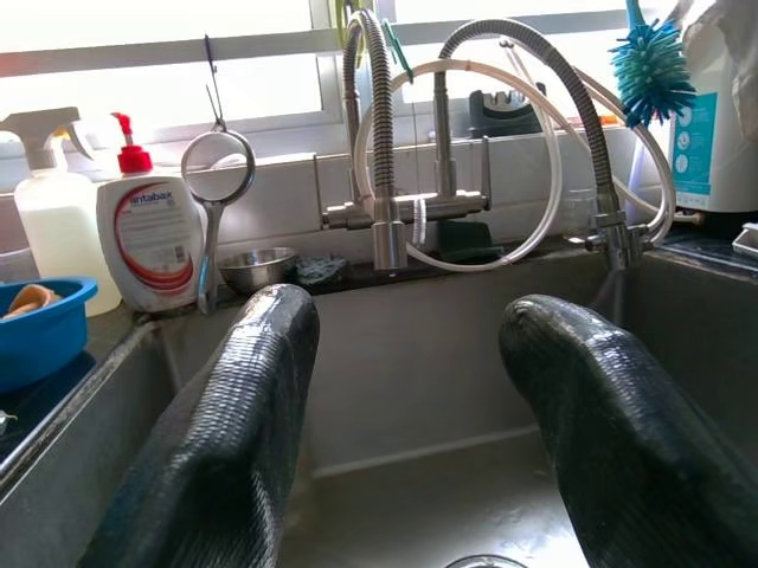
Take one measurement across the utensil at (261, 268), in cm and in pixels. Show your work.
True size: about 7.8 cm
Opposite edges: (225, 281), (297, 257)
Size in pixels = sqrt((297 - 225)^2 + (281 - 257)^2) = 76 px
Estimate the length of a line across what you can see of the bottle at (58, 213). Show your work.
True size: about 7.3 cm
Opposite edges: (21, 221), (94, 206)
Size in pixels = sqrt((94 - 21)^2 + (221 - 206)^2) = 75 px
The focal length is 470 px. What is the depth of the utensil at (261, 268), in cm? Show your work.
Depth = focal length * true size / size in pixels = 470 * 7.8 / 76 = 48.2 cm
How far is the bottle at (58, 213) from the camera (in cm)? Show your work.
Depth = focal length * true size / size in pixels = 470 * 7.3 / 75 = 45.7 cm
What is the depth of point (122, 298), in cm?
48.9
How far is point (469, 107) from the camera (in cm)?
60.3
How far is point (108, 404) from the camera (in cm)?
34.4
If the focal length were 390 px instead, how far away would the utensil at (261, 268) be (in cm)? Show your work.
Depth = focal length * true size / size in pixels = 390 * 7.8 / 76 = 40.0 cm
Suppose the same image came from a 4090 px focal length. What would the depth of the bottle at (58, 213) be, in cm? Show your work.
Depth = focal length * true size / size in pixels = 4090 * 7.3 / 75 = 398.1 cm
